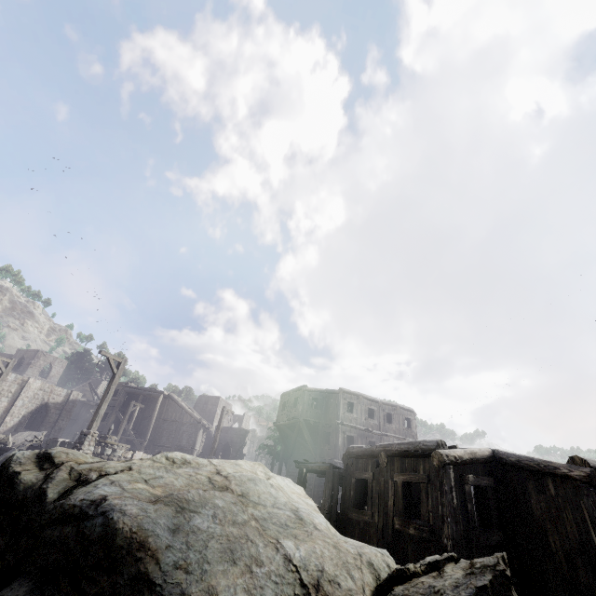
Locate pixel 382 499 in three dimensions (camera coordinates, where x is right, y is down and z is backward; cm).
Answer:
(269, 643, -951)

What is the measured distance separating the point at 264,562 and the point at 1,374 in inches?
923

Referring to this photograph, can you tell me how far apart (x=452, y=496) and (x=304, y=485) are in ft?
24.8

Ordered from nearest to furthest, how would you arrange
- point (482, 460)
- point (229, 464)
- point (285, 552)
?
1. point (285, 552)
2. point (229, 464)
3. point (482, 460)

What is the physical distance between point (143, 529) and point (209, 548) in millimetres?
914

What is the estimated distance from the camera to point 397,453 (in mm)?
9641

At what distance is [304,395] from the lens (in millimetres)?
26719

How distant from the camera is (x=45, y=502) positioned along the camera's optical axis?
366cm

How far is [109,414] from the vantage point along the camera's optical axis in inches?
1379

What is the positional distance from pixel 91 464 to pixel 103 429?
37.5 meters

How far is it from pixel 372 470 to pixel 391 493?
114cm

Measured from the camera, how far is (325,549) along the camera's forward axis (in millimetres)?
4793

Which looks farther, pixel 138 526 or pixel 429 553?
pixel 429 553

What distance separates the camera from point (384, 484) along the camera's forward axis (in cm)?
969

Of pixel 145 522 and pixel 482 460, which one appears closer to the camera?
pixel 145 522

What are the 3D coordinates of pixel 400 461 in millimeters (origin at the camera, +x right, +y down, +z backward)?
(3275, 5202, -9484)

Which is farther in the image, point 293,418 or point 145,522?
point 293,418

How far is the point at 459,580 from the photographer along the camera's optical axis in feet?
13.3

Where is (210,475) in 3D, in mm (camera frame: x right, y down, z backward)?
(-1645, 3351, -5629)

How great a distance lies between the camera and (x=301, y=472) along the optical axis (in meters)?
13.4

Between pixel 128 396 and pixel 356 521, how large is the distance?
1437 inches

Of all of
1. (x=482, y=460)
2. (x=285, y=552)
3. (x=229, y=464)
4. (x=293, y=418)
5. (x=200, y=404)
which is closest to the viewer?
(x=285, y=552)

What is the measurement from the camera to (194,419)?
37.4 m
